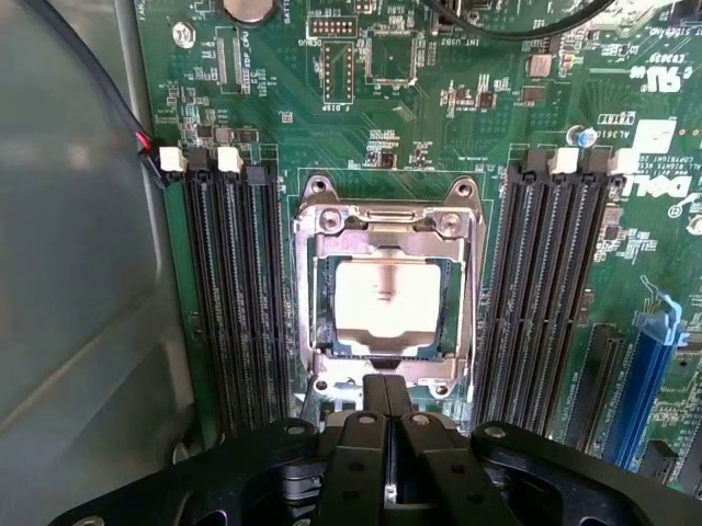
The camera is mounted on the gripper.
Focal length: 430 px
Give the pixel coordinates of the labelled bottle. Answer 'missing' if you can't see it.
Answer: missing
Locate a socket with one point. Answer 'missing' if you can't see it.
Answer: (309, 235)
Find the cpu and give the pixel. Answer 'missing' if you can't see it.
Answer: (389, 301)
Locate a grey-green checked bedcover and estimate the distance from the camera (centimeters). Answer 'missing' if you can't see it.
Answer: missing
